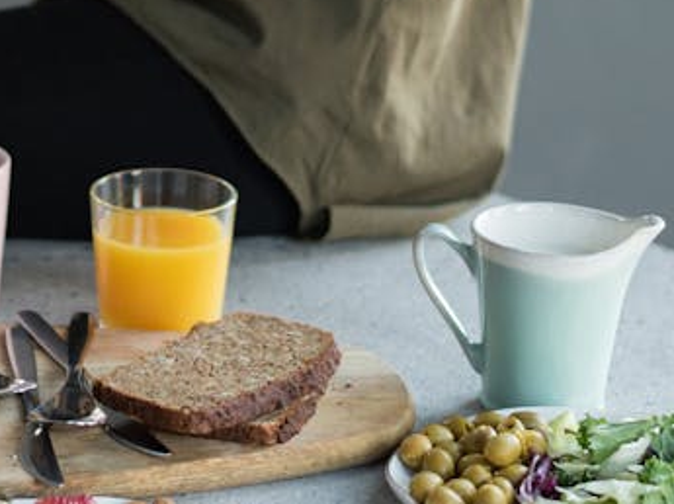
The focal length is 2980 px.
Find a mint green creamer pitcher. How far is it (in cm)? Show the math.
Position in the image: (544, 297)
Edge pixels: (516, 405), (565, 204)
Size in pixels = √((565 − 516)² + (405 − 204)²) = 207 px
Real size ≈ 10.3 cm
Distance from the camera = focal length × real size ÷ size in pixels = 2980 × 10.3 ÷ 207 = 148.3 cm
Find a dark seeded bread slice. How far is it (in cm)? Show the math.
Position in the image: (223, 374)
Edge pixels: (100, 399), (338, 348)
Size in pixels = √((338 − 100)² + (399 − 348)²) = 243 px
Real size ≈ 11.8 cm
Distance from the camera = focal length × real size ÷ size in pixels = 2980 × 11.8 ÷ 243 = 144.7 cm
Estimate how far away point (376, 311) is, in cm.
163.4
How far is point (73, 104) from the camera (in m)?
1.709
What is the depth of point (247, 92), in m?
1.718
